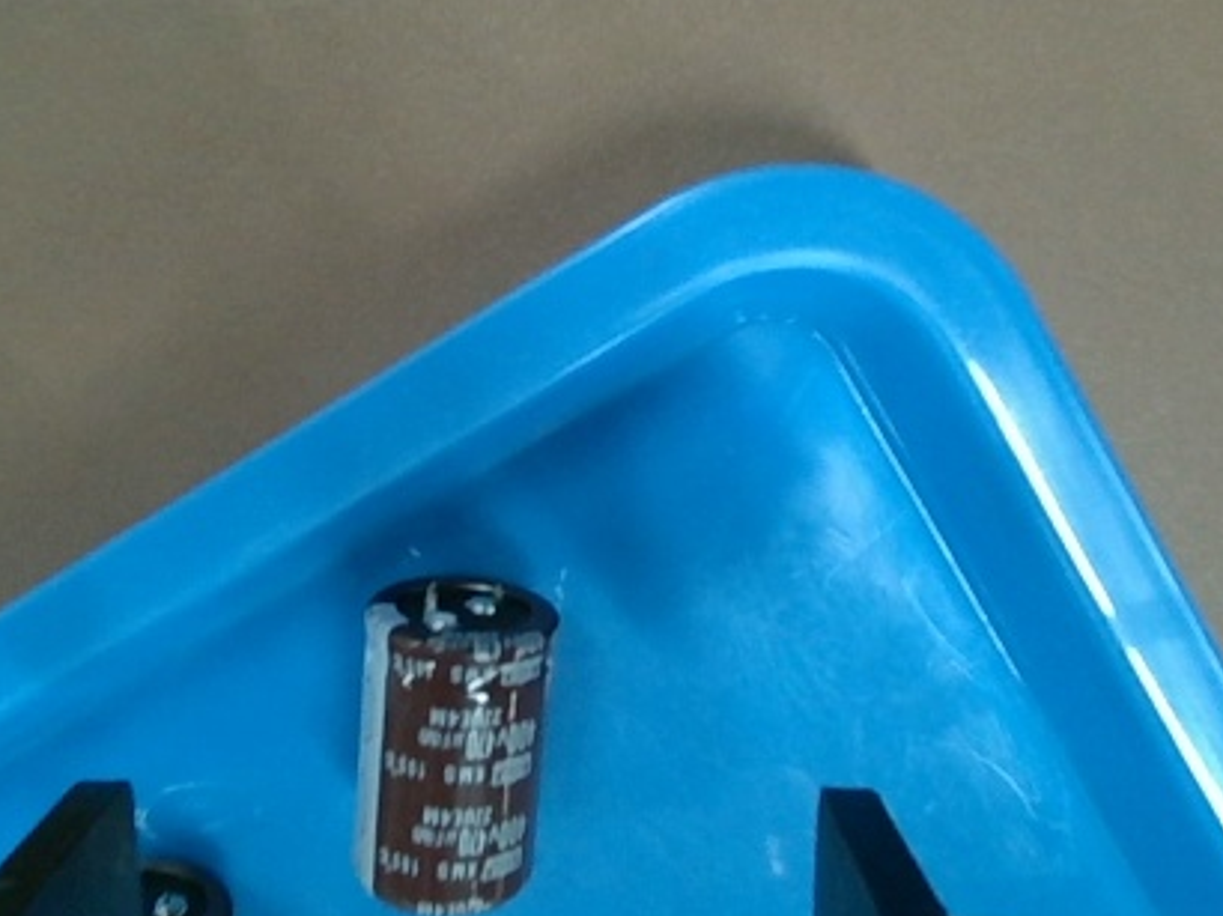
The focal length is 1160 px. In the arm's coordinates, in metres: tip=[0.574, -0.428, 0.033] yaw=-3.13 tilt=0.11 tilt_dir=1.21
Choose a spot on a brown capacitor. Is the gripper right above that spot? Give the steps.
Brown capacitor: pixel (454, 735)
Going straight down, the gripper lands at: (482, 816)
Error right in the picture ≈ -0.004 m
Error up in the picture ≈ 0.014 m
Picture right, in the arm's axes = (cos(yaw), sin(yaw)) = (cos(-3.13), sin(-3.13)) = (-1.000, -0.012)
Picture up, in the arm's axes = (-sin(yaw), cos(yaw)) = (0.012, -1.000)
Move = error right × picture right + error up × picture up = -0.004 × (-1.000, -0.012) + 0.014 × (0.012, -1.000) = (0.004, -0.014) m
New position = tip + move = (0.574, -0.428) + (0.004, -0.014) = (0.578, -0.442) m
Length of the move = √(0.004² + (-0.014)²) = 0.015 m
Lined up (within 0.02 m)? 0.015 < 0.02, so yes
